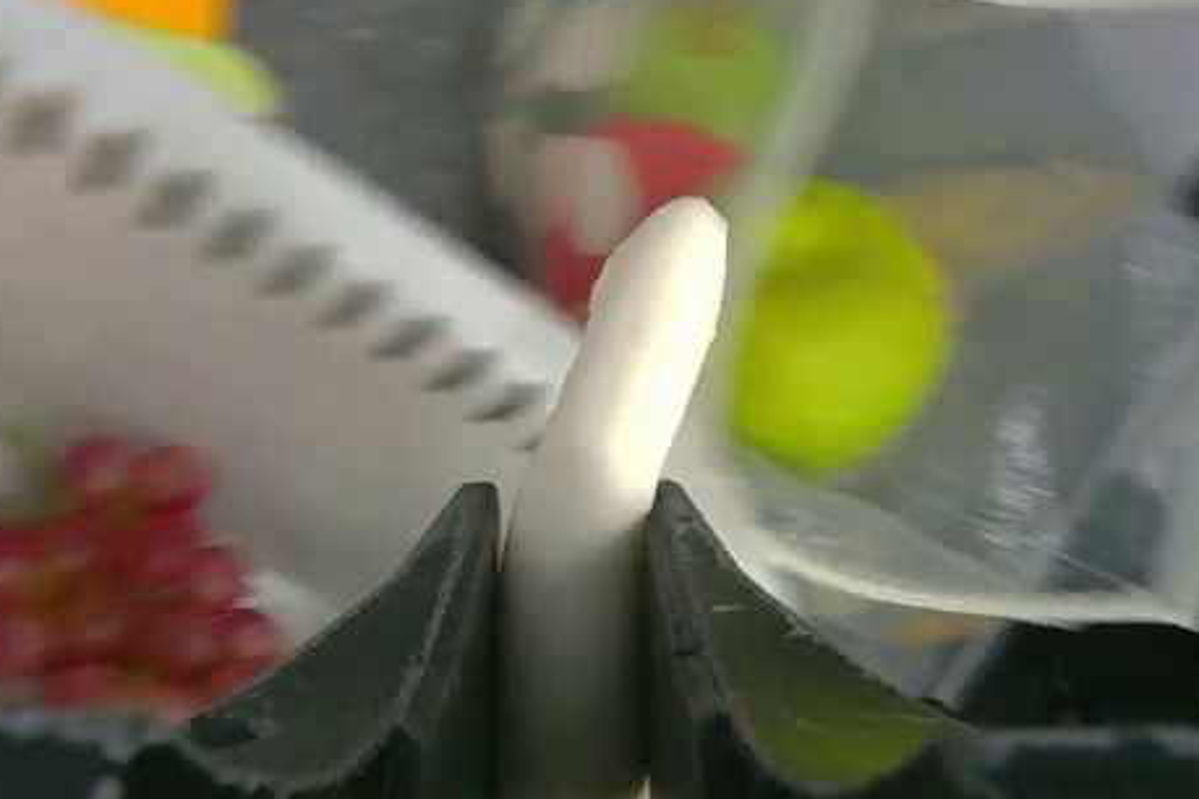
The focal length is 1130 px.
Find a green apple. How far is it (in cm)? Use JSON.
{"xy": [847, 322], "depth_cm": 25.3}
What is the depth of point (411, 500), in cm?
26.7
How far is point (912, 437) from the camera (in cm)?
28.1
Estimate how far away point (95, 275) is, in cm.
21.6
